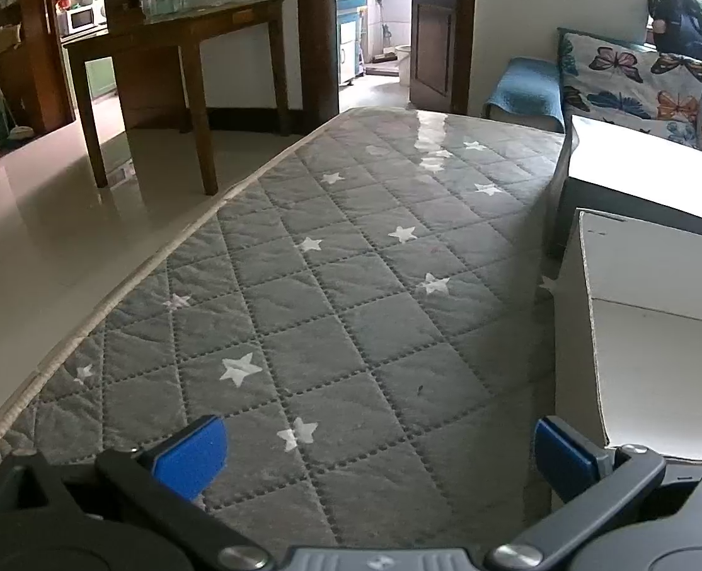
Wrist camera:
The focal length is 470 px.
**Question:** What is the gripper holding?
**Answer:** Nothing

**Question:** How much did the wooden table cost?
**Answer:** Can't tell from the photo

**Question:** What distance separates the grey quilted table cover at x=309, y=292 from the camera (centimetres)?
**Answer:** 32.3 cm

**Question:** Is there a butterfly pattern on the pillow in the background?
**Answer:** Yes, the pillow has butterflies on it.

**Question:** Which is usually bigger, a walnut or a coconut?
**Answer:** A coconut

